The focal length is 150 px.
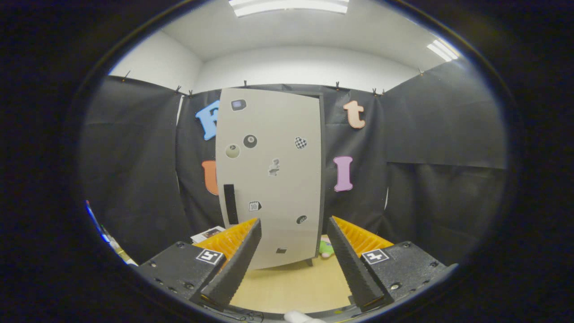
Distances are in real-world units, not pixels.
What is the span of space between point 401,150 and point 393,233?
83.5cm

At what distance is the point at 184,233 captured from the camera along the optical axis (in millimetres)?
900

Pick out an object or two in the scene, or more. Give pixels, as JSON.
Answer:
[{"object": "dark vertical handle", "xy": [230, 204]}, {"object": "wooden floor", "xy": [291, 282]}, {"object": "black cloth wall", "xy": [430, 179]}, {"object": "shoe cabinet", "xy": [269, 179]}, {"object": "door", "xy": [273, 134]}]

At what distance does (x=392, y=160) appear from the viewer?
1055mm

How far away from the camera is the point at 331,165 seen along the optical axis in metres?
1.124

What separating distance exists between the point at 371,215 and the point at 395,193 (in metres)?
0.319

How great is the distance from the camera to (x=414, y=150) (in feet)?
2.603

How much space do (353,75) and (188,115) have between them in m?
1.646

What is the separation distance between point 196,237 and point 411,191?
5.145 feet

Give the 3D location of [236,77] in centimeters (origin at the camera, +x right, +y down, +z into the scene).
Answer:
(-53.9, -99.0, 109.2)

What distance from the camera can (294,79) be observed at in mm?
1094

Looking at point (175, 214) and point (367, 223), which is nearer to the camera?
point (175, 214)

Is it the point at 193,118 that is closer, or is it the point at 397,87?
the point at 397,87

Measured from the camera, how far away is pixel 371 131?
3.673 ft

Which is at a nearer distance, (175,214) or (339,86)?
(175,214)

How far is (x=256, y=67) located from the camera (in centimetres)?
109.4

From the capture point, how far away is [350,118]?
1103mm

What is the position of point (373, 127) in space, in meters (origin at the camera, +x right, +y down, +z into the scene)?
(0.726, -0.404, 1.121)
